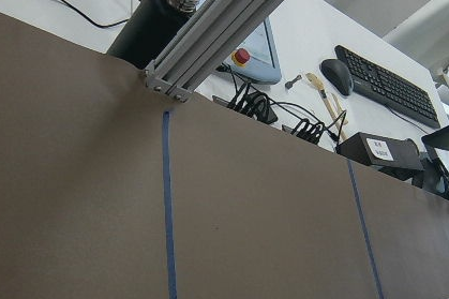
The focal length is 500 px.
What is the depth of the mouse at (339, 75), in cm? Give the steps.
Real size ≈ 10.0 cm
Edge pixels: (324, 60), (352, 88)
Size in the image = √((352 - 324)² + (88 - 60)²) = 40 px
Distance from the camera = focal length × real size / size in the image = 500 × 10.0 / 40 = 125.0 cm
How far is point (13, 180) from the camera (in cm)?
49.4
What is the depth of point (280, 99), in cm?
106.8
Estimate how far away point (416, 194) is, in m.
1.024
